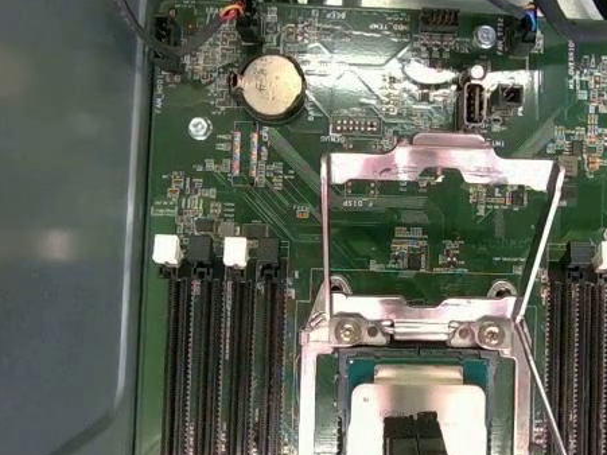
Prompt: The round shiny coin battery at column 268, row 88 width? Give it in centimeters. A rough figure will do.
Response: Approximately 2 centimeters.

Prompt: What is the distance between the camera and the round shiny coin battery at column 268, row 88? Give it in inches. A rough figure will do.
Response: Roughly 7 inches.

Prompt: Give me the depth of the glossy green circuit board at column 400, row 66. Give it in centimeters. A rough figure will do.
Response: 18 centimeters, roughly.

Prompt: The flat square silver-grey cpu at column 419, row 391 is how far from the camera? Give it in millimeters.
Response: About 167 millimeters.

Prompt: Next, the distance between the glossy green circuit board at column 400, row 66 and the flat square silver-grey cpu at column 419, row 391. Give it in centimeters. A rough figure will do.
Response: About 11 centimeters.

